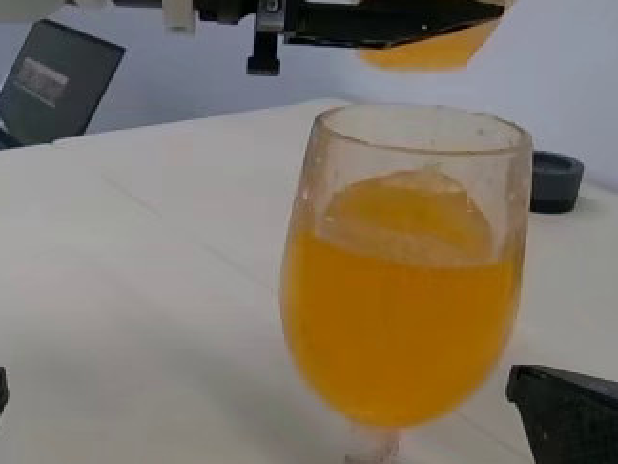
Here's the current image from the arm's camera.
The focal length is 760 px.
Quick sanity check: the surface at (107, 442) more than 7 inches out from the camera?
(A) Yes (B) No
A

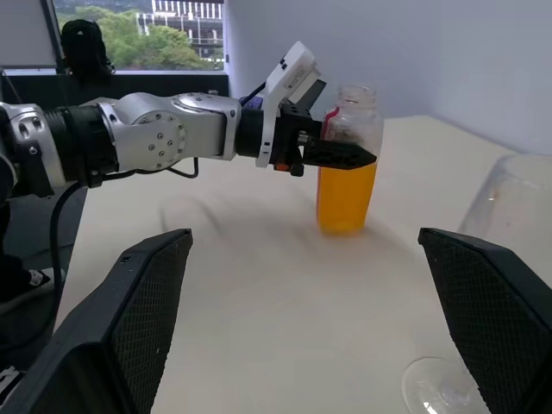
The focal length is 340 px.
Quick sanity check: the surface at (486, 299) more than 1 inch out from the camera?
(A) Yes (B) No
A

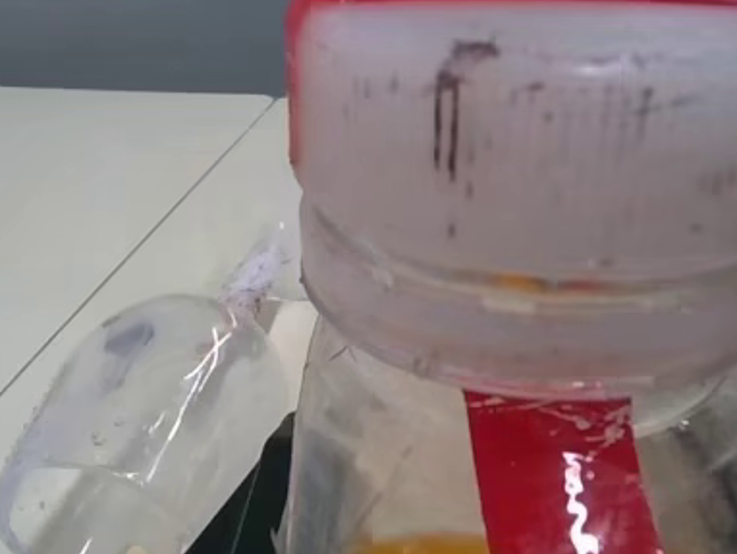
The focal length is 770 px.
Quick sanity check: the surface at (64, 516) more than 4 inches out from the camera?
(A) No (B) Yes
B

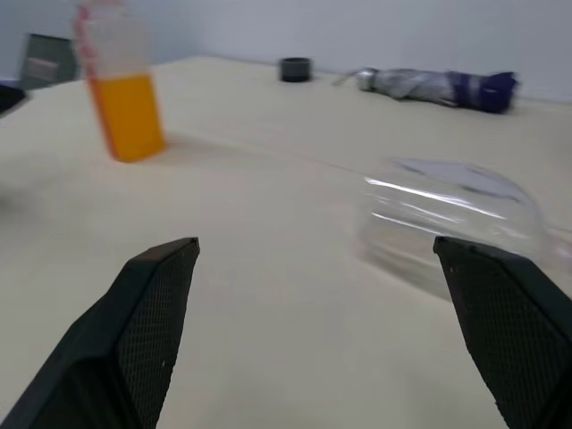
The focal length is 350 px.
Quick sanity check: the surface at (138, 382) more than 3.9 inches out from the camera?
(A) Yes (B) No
B

